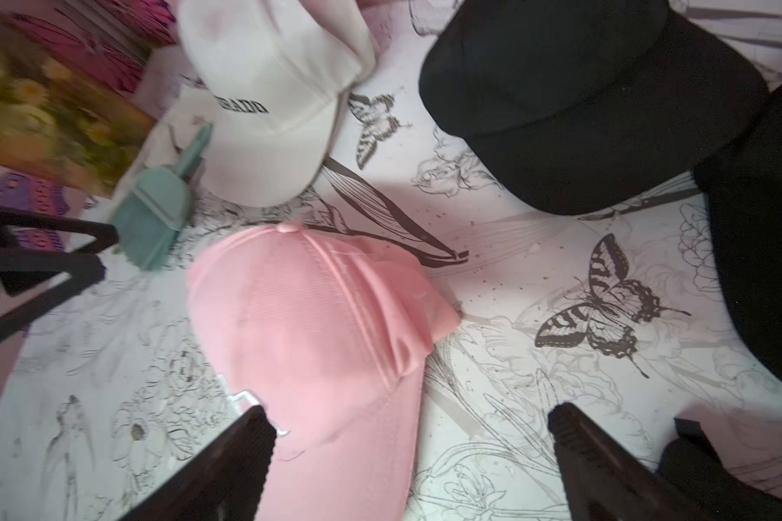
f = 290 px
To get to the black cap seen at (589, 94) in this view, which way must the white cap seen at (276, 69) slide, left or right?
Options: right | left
right
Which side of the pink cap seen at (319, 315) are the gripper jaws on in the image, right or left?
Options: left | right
right
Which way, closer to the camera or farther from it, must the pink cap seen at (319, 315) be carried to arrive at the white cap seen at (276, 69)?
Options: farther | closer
farther
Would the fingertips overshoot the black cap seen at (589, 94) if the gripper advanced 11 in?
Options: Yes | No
Yes
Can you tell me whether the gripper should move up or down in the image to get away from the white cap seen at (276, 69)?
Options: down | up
down
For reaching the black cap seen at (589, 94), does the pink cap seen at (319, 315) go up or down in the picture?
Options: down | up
up
